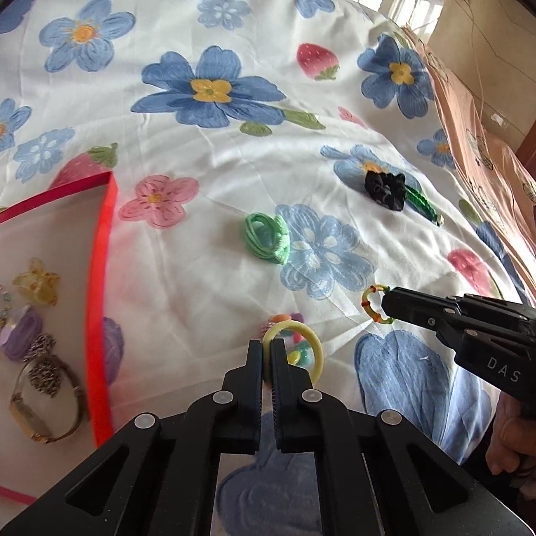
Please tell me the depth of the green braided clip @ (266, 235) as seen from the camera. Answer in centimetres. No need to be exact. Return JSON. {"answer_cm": 22}
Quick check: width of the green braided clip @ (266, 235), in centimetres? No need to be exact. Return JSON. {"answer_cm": 4}
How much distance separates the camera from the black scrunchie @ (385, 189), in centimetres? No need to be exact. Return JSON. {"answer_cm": 29}
